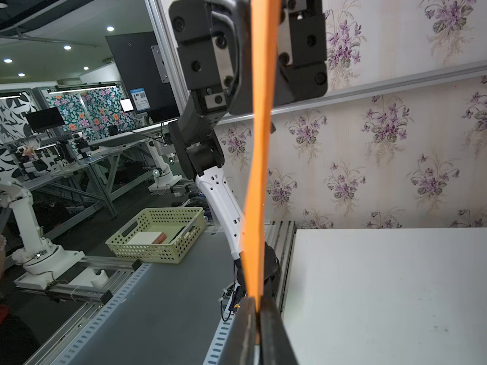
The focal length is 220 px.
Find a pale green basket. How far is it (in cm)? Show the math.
Location: (191, 223)
Opposite edges: (113, 235), (198, 235)
Span in pixels = 198 - 113 = 85 px
Actual span ≈ 31.9 cm
Depth = focal length * actual span / span in pixels = 220 * 31.9 / 85 = 82.6 cm
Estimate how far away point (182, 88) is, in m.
0.685
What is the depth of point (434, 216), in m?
0.672
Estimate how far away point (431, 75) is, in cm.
51.6
